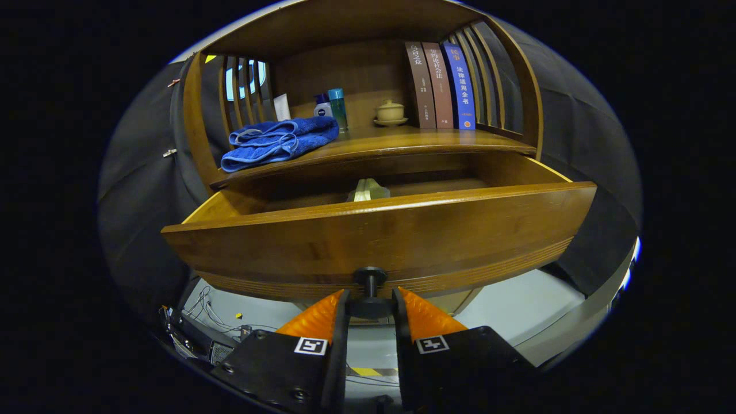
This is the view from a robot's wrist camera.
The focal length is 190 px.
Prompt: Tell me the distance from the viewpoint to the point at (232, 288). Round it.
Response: about 6 inches

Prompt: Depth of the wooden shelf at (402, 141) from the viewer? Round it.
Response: about 10 inches

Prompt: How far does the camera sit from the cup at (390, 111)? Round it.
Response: about 15 inches

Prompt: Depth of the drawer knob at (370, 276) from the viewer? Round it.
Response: about 5 inches

